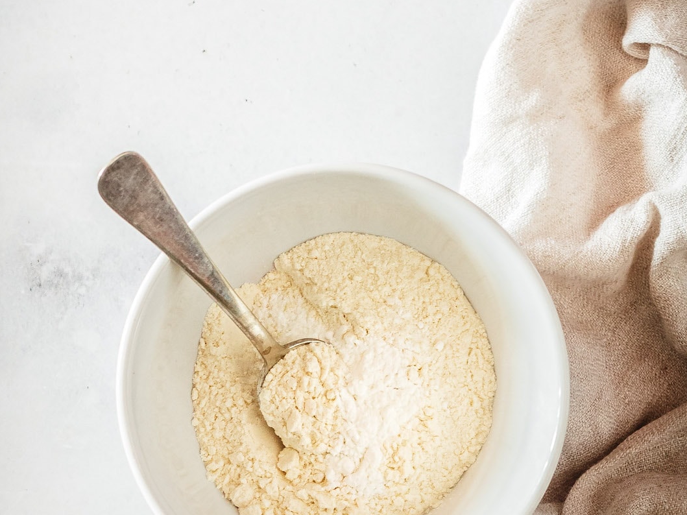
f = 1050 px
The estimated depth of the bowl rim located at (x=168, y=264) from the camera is 36.7 cm.
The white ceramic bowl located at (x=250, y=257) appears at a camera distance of 40.4 cm.
